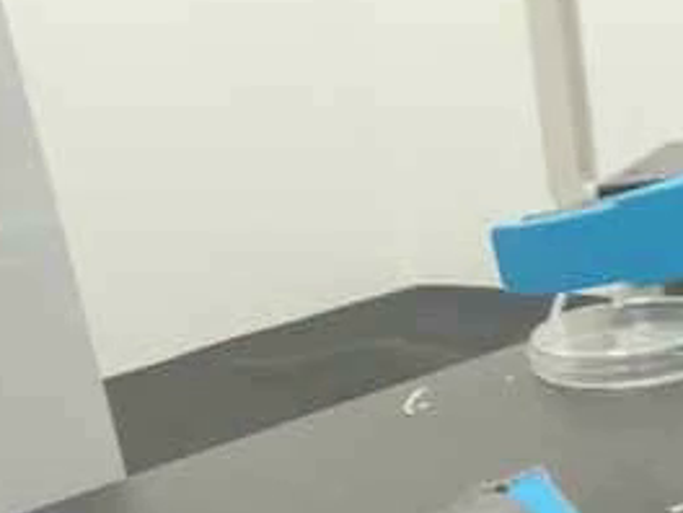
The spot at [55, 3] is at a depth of 51.1 inches.
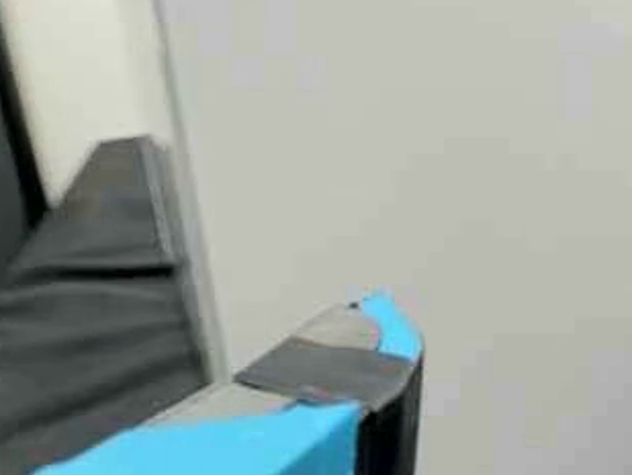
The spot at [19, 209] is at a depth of 49.0 inches.
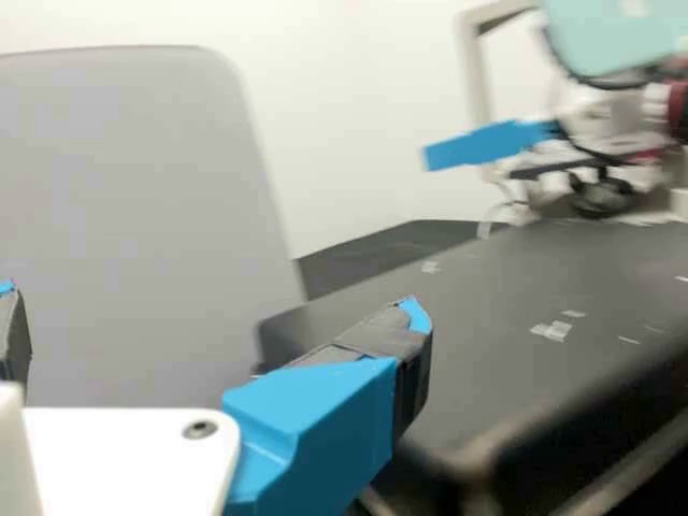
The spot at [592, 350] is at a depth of 10.5 inches.
